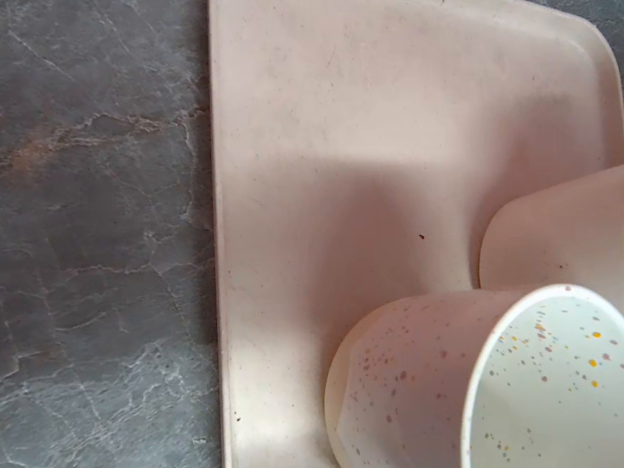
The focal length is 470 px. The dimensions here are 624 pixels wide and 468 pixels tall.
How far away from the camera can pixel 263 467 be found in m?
0.193

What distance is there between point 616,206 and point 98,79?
0.722 feet

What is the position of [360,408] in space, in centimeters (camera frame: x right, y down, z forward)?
(1.7, 6.0, 17.0)

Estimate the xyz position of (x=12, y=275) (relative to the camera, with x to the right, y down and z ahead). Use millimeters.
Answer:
(-112, 15, 167)

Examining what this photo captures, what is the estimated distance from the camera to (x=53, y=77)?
185 millimetres

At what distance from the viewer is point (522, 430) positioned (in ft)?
0.653

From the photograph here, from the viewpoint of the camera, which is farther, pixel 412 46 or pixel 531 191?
pixel 531 191

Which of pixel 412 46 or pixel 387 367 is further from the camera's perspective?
pixel 412 46

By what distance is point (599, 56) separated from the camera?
0.325 m

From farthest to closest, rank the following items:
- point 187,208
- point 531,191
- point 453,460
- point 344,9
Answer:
point 531,191
point 344,9
point 187,208
point 453,460

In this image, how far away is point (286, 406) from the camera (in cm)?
20.2

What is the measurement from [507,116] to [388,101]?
0.276 feet

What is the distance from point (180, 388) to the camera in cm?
18.6

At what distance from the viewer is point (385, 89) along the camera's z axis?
25.3 cm

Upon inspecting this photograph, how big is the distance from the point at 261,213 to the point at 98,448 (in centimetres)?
11.1

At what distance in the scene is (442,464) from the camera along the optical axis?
130mm

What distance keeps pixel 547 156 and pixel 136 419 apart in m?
0.270

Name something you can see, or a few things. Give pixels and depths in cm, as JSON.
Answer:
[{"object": "speckled white cup", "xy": [522, 423], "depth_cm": 20.0}]
